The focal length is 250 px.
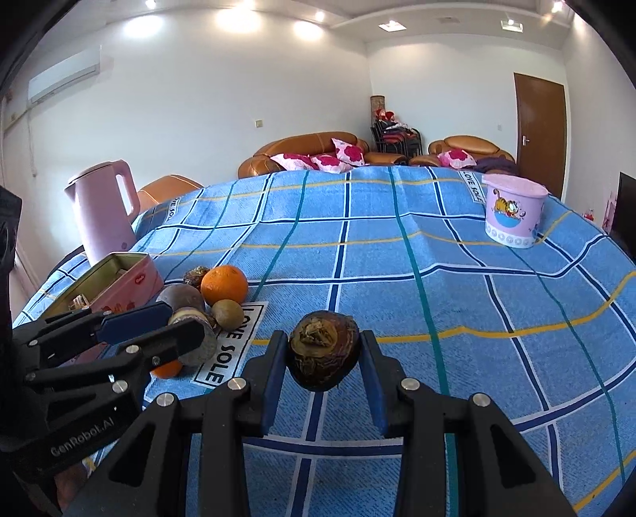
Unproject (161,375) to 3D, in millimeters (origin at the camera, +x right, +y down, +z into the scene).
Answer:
(-119, 76, 142)

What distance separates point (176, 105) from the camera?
163.5cm

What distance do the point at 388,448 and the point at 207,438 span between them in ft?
0.311

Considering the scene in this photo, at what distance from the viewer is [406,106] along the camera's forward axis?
3.269m

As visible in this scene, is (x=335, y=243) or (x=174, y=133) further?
(x=174, y=133)

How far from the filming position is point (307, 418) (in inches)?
4.95

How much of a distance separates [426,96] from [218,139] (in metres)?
3.301

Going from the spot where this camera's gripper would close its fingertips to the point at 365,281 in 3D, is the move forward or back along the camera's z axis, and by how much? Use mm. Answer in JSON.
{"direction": "forward", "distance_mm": 98}

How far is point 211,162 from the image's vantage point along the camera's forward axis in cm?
216.5

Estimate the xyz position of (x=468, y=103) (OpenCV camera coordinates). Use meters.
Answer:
(2.303, -2.652, 2.585)

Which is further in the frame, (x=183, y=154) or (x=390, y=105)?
(x=390, y=105)

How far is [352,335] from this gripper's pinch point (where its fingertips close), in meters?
0.026

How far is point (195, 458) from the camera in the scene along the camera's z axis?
0.098 metres

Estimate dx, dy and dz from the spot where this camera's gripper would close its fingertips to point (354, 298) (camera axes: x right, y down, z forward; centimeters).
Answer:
(2.8, -1.5, 7.9)

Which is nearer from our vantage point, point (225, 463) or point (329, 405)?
point (225, 463)

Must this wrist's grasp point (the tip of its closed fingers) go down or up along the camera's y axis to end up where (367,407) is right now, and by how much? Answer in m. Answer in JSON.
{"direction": "down", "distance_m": 0.041}

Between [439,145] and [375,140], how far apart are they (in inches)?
42.11

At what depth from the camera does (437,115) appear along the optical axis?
9.932 ft

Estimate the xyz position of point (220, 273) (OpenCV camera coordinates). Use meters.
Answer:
(-0.093, 0.000, 0.213)

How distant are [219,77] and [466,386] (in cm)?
297.8

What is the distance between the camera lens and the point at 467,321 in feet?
0.530

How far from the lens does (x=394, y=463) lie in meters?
0.093

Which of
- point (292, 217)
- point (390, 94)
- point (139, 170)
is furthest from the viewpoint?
point (390, 94)

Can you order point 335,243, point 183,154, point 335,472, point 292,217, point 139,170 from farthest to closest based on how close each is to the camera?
point 183,154 → point 139,170 → point 292,217 → point 335,243 → point 335,472

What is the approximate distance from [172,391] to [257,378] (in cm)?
11.7

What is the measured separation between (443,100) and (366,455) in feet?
14.499

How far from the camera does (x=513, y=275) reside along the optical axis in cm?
20.1
